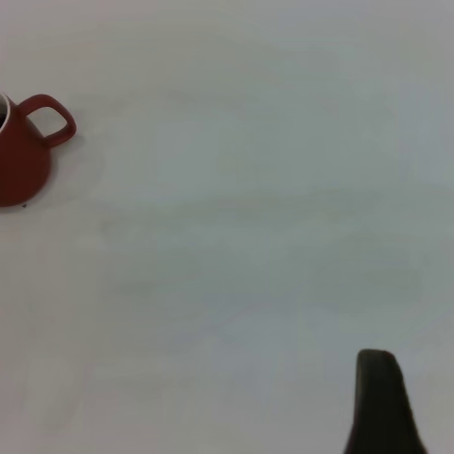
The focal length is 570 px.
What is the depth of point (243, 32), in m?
0.681
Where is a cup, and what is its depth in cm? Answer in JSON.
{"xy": [11, 152], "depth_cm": 52.7}
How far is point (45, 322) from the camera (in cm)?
51.3
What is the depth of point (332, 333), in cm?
49.9
